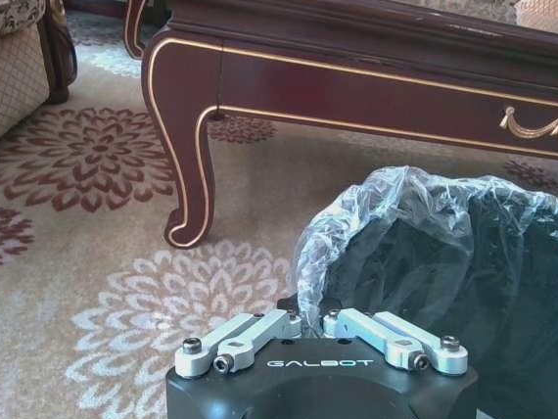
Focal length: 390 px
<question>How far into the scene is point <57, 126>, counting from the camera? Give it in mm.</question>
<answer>~1154 mm</answer>
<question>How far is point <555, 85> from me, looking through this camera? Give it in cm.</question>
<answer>~65.0 cm</answer>
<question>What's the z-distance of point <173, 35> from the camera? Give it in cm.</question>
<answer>~58.1 cm</answer>
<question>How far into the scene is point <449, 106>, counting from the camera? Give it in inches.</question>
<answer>~26.1 in</answer>
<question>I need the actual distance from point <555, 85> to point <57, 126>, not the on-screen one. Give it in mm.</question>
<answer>~1235 mm</answer>
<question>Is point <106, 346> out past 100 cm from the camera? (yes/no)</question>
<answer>no</answer>
